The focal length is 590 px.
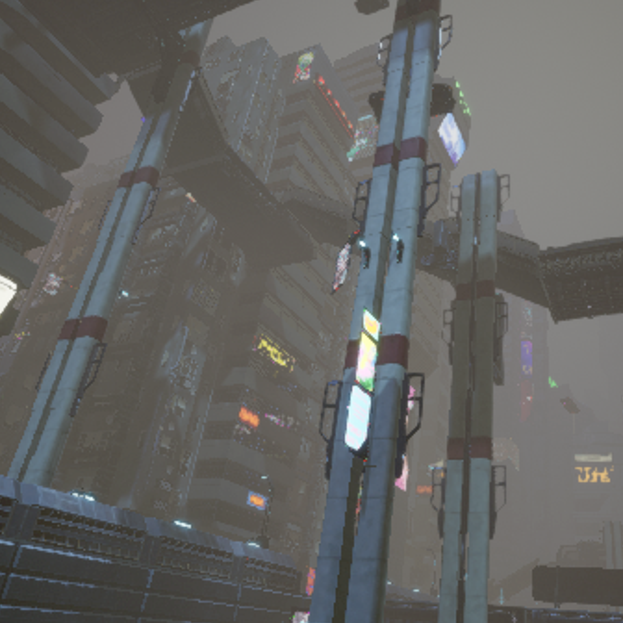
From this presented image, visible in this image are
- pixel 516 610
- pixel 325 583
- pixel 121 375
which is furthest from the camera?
pixel 121 375

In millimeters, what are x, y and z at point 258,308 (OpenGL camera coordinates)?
(-4031, 3, -51290)

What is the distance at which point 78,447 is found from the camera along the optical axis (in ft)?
147

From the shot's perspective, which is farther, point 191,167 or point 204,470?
point 204,470

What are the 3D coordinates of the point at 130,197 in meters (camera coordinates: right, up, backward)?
(-8.88, 5.64, -32.93)

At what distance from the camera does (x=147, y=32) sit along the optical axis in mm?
38914

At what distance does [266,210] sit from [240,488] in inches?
832

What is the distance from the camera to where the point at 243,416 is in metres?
47.3

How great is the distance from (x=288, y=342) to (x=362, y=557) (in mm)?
37972

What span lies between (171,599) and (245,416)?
70.7ft

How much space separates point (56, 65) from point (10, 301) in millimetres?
16737

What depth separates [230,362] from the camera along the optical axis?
166 feet

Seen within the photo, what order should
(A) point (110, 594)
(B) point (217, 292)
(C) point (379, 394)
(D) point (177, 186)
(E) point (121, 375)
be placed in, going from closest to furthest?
(C) point (379, 394), (A) point (110, 594), (E) point (121, 375), (B) point (217, 292), (D) point (177, 186)

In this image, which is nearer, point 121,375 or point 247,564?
point 247,564

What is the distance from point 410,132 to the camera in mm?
24364

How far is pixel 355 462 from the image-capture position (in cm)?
1828

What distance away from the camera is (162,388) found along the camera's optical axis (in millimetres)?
43254

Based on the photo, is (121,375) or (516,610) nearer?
(516,610)

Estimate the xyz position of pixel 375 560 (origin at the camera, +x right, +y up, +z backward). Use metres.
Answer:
(1.84, -7.07, -16.20)

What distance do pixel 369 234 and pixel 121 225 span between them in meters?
14.8

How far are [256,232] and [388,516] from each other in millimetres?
34964

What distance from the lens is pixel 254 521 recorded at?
154ft

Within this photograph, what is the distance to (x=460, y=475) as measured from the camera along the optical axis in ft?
88.6
